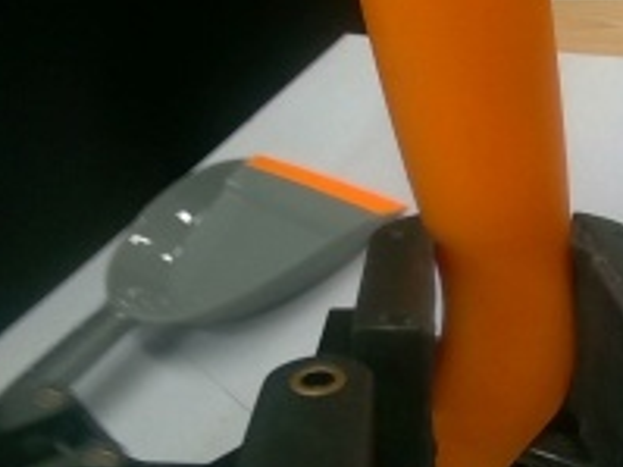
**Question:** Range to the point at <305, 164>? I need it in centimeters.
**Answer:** 49.7 cm

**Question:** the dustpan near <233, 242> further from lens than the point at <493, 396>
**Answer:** Yes

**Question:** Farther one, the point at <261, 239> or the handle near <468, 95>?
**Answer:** The point at <261, 239>

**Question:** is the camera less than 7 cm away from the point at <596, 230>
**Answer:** No

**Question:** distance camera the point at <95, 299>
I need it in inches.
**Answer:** 20.2 in

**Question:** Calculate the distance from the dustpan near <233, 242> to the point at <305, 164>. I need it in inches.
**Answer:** 3.1 in

